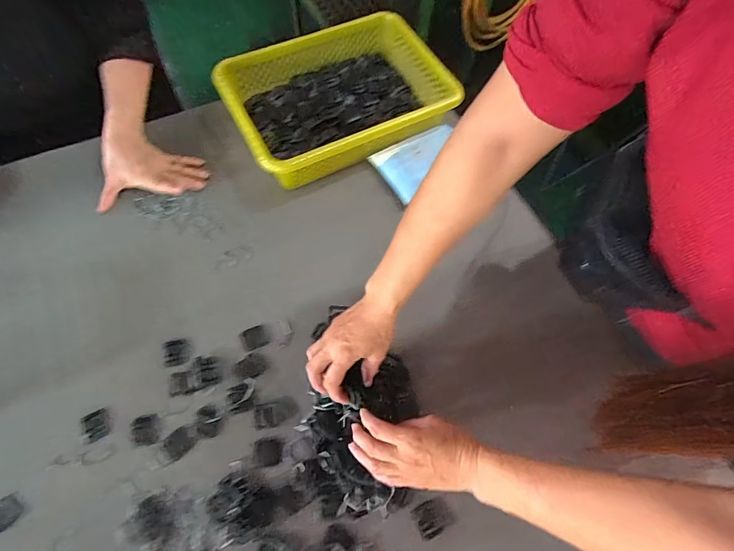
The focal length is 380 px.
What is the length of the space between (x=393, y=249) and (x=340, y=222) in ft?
0.71

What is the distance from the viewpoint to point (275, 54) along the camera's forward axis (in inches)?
26.09

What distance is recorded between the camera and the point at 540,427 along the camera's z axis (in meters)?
0.48

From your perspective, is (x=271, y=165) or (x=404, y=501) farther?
(x=271, y=165)

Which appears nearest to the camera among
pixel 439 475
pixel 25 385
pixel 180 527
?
pixel 439 475

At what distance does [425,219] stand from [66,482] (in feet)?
1.72

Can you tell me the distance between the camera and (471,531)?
1.467 ft

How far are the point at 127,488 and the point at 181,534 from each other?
0.09 meters

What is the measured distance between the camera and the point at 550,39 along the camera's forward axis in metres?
0.24

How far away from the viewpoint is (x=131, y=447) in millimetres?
473

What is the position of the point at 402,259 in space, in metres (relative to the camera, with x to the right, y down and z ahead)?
(0.037, -0.017, 0.395)

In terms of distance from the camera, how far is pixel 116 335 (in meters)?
0.53

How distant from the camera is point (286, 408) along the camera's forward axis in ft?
1.65

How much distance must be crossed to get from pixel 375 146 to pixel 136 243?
1.343ft

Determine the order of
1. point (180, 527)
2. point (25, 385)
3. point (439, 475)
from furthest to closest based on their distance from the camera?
1. point (25, 385)
2. point (180, 527)
3. point (439, 475)

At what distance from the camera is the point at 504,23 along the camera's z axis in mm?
1425

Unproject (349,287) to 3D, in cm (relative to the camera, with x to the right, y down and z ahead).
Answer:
(-2.5, 1.8, 56.3)

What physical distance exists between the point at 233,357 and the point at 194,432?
0.10 m

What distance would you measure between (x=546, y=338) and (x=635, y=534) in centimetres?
30.4

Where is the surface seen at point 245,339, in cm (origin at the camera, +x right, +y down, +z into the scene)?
(-16.9, 8.9, 53.1)

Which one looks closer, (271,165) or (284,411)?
(284,411)

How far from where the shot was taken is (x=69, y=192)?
2.014 ft

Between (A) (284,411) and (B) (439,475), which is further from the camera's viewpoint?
(A) (284,411)
